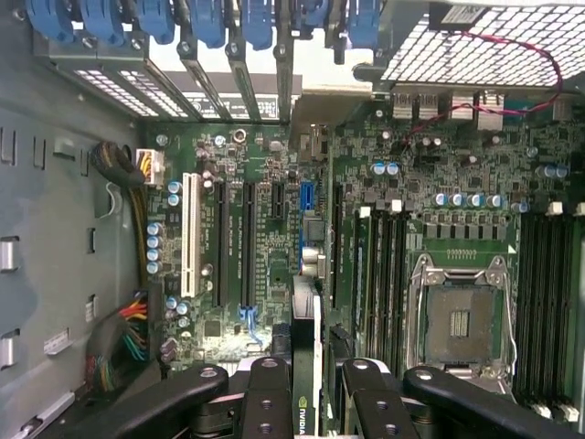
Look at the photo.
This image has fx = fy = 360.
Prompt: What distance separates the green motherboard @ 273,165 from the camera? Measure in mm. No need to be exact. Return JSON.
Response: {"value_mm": 261}

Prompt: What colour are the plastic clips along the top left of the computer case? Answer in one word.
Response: Blue

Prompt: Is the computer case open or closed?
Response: The computer case is open, with the parts inside showing.

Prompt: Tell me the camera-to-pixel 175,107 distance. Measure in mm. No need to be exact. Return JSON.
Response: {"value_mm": 224}

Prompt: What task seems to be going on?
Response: Handling a graphics card inside a computer

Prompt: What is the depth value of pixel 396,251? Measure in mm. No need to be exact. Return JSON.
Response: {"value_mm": 262}

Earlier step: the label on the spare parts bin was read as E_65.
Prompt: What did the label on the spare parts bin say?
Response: The label on the spare parts bin said E_65.

